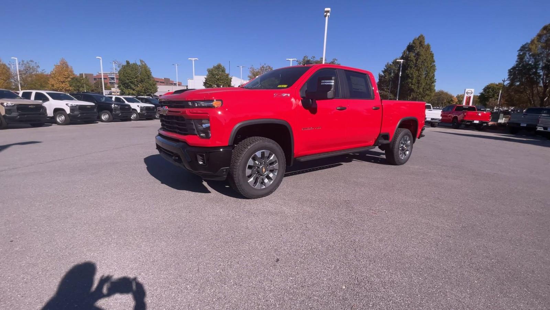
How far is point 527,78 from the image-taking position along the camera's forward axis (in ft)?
99.8

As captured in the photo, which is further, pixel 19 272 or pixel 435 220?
pixel 435 220

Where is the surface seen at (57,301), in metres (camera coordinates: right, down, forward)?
(-1.56, 1.05, 2.05)

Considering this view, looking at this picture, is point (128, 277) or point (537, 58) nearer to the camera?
point (128, 277)

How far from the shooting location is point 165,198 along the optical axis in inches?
161

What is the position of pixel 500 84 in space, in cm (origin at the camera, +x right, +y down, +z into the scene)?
(5988, -1874, 7562)

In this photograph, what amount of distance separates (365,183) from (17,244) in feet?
15.7

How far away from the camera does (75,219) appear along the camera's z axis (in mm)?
3352

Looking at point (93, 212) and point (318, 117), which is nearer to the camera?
point (93, 212)

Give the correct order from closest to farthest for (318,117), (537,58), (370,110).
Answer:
(318,117) → (370,110) → (537,58)

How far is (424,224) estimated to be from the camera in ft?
11.4

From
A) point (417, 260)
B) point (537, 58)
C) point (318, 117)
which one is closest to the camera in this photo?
point (417, 260)

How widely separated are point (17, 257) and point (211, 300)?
191cm

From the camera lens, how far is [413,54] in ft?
128

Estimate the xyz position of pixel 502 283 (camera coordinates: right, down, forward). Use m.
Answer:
(1.92, 1.08, 2.40)

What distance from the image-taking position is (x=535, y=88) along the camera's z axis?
31.8 metres

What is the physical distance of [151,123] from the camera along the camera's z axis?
1812cm

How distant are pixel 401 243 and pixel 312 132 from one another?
6.97 feet

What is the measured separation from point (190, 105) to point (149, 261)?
196cm

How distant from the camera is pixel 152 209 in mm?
3699

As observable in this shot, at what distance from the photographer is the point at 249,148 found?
3.83 meters

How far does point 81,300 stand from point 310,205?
2.70m

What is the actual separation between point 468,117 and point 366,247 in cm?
2406
